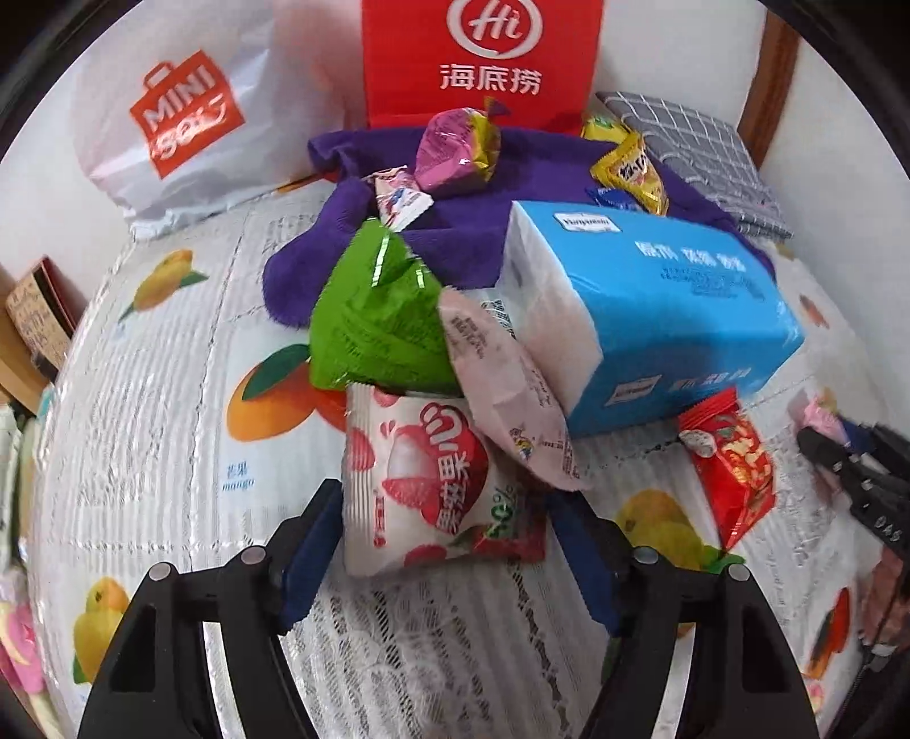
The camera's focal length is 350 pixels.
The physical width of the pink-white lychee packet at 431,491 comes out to 6 cm.
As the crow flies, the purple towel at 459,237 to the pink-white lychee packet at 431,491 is 11 cm.
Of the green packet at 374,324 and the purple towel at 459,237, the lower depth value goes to the green packet.
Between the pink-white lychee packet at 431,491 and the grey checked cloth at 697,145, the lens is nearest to the pink-white lychee packet.
